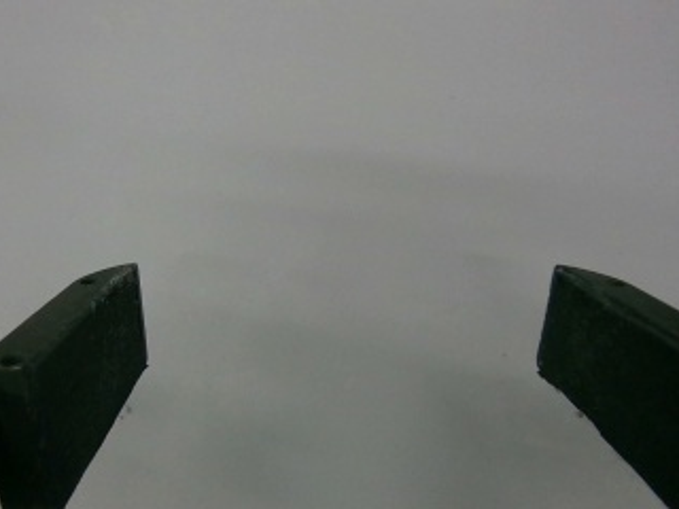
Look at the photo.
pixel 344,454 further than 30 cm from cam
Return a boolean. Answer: False
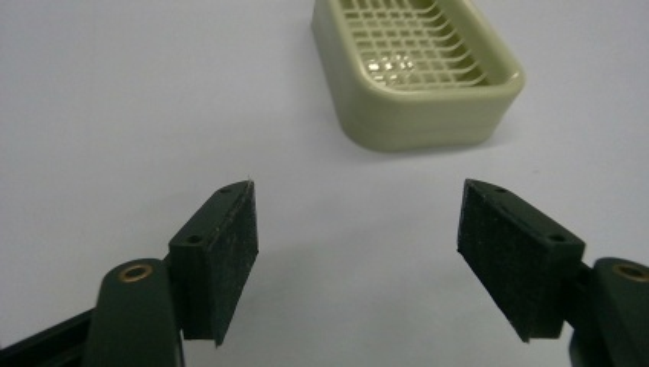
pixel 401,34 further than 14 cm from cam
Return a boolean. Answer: True
